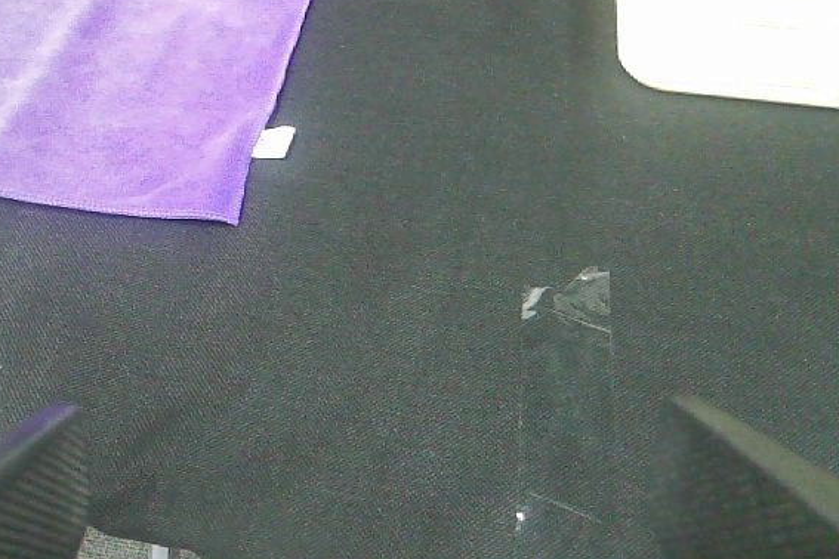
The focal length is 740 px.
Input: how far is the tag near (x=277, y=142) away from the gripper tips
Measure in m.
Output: 0.345 meters.
